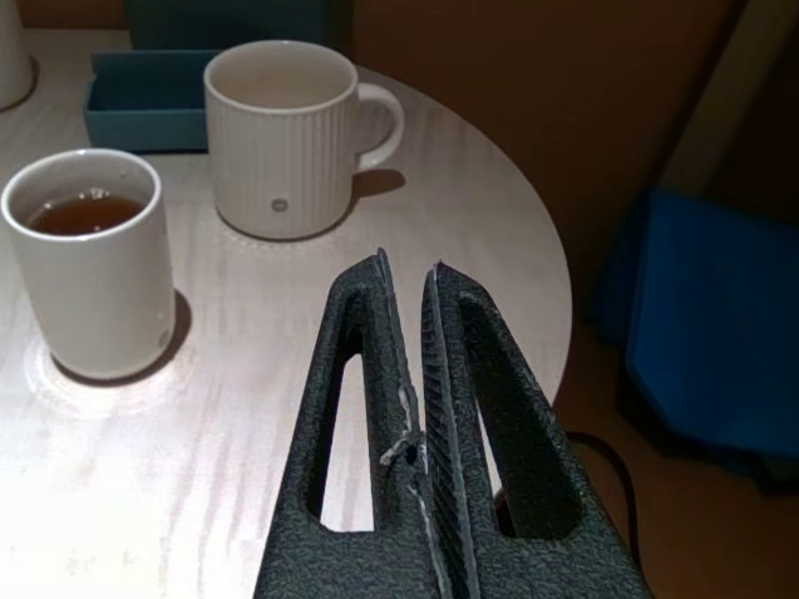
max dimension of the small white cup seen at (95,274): 0.118 metres
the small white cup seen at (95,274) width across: 0.071 metres
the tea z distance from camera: 0.390 metres
